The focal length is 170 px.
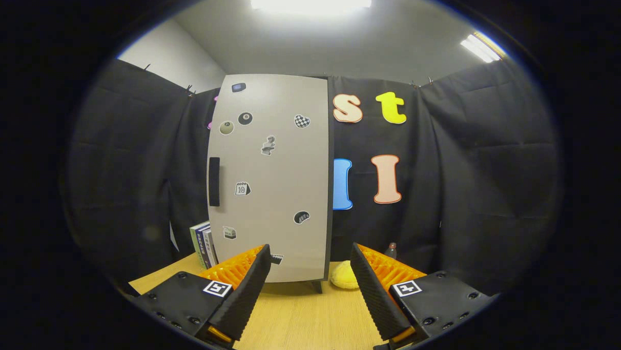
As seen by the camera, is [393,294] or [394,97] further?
[394,97]

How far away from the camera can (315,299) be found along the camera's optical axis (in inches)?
17.86

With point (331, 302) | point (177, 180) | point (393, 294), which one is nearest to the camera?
point (393, 294)

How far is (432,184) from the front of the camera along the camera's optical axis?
2.601 ft

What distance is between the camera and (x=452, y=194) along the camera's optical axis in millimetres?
667

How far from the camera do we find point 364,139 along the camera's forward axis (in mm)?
972

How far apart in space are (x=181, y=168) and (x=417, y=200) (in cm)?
143.6

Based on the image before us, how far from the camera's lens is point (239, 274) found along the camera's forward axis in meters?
0.09

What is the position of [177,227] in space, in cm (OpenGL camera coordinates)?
(-84.2, -36.4, -75.6)

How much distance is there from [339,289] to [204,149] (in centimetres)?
105.9

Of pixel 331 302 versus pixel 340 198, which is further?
pixel 340 198

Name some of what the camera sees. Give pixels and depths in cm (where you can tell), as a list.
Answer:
- shoe cabinet (272, 177)
- pale wooden tabletop (300, 318)
- small bottle (391, 249): 60.5 cm
- dark upright handle (214, 181)
- yellow shoe (344, 275): 55.3 cm

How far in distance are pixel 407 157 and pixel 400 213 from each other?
15.47 inches

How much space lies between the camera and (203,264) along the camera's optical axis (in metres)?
0.56

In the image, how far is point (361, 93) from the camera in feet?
3.34

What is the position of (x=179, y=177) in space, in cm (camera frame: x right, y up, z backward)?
(-80.4, -0.6, -79.6)

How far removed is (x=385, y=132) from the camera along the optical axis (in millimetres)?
961

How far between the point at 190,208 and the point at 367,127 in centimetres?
123.7
